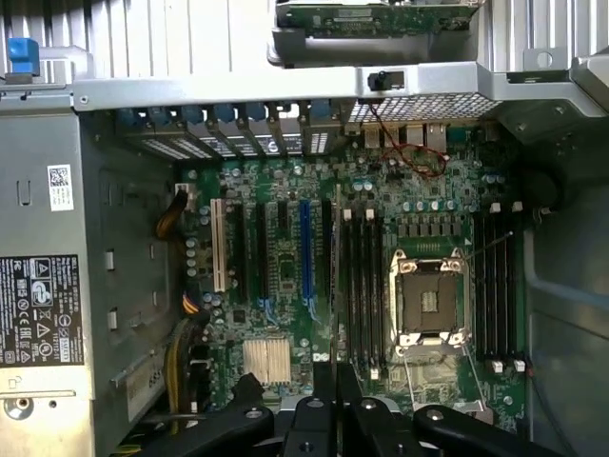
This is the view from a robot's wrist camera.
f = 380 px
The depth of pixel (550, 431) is 33.0 cm.
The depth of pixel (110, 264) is 23.8 cm.
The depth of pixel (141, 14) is 37.3 cm.
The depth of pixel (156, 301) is 30.6 cm.
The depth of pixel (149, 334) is 29.4 cm.
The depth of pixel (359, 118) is 30.8 cm.
